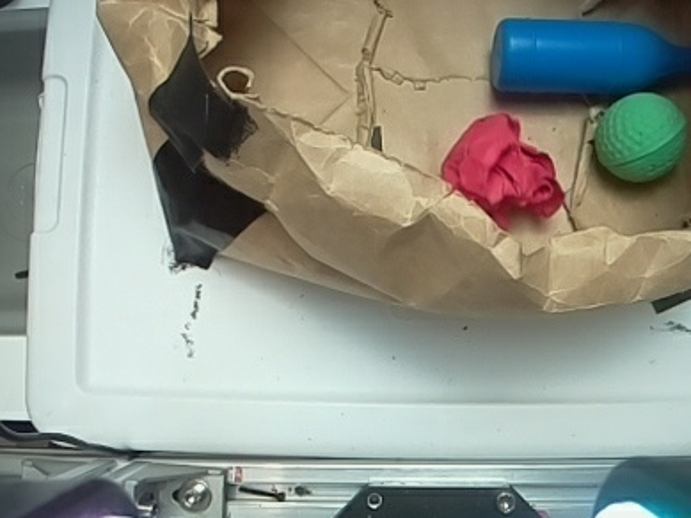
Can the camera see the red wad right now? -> Yes
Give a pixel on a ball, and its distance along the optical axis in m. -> (640, 137), 0.258 m
